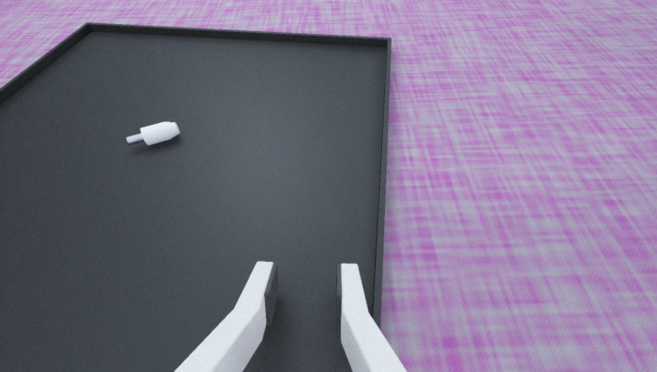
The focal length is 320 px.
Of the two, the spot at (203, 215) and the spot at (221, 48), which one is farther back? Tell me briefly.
It's the spot at (221, 48).
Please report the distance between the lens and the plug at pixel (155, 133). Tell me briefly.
The plug at pixel (155, 133) sits about 20.5 cm away.
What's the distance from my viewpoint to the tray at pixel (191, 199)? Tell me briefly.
Roughly 18.4 cm.
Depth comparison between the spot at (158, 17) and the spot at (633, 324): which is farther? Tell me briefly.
The spot at (158, 17), by depth.
